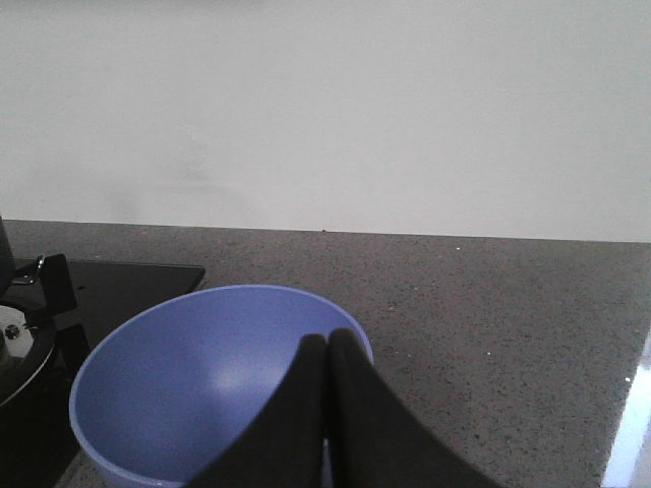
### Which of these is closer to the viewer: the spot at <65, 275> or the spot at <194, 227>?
the spot at <65, 275>

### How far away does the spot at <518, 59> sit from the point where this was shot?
48.3 cm

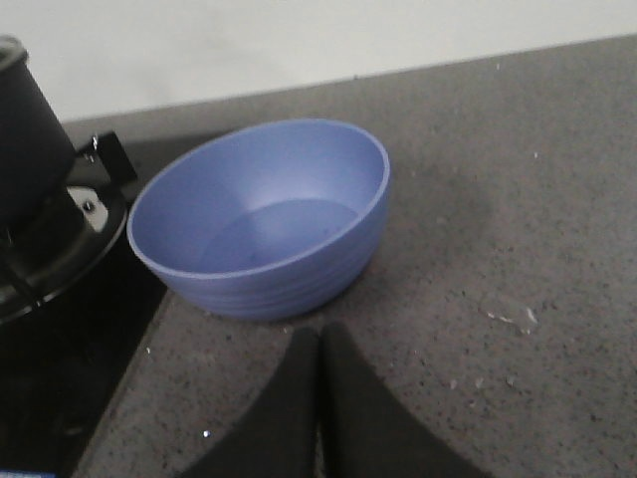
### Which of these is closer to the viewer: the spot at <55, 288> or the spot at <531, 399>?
the spot at <531, 399>

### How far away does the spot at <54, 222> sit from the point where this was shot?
35.9 cm

